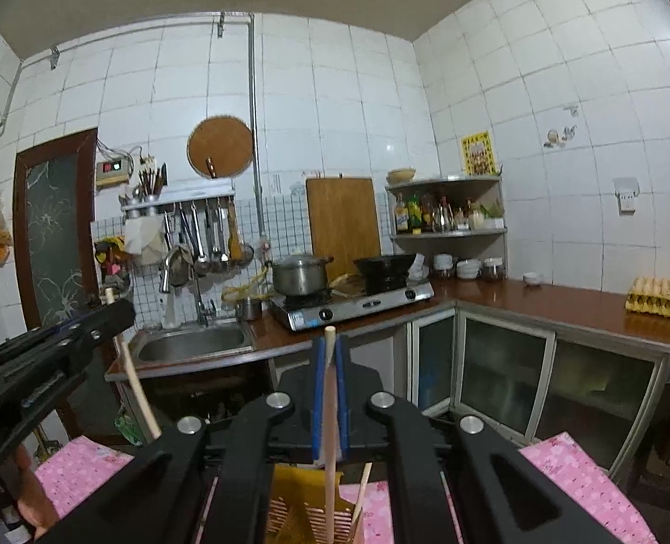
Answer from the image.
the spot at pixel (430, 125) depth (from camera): 191 cm
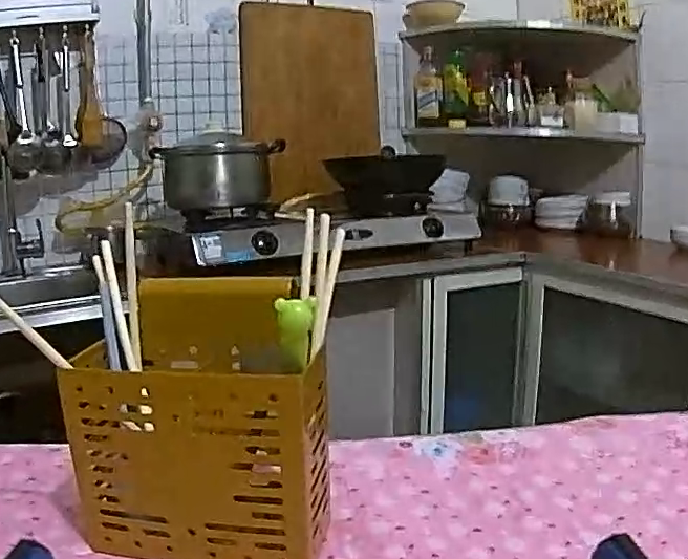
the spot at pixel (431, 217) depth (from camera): 149 cm
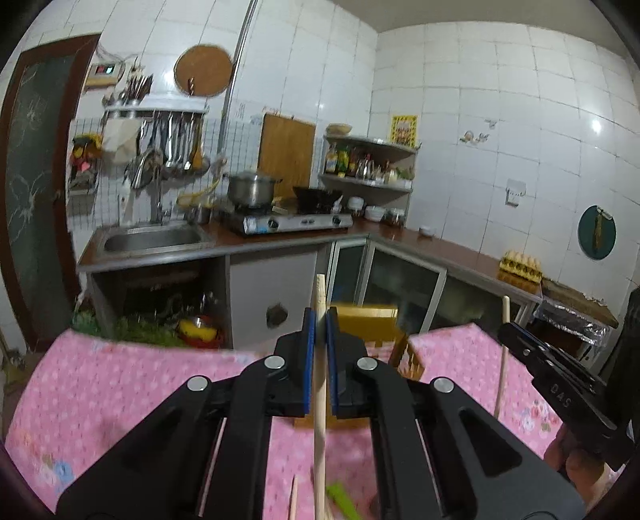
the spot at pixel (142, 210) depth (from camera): 109 cm
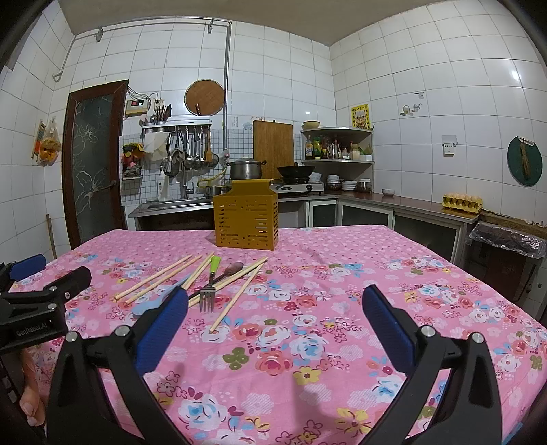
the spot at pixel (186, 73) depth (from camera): 141 cm
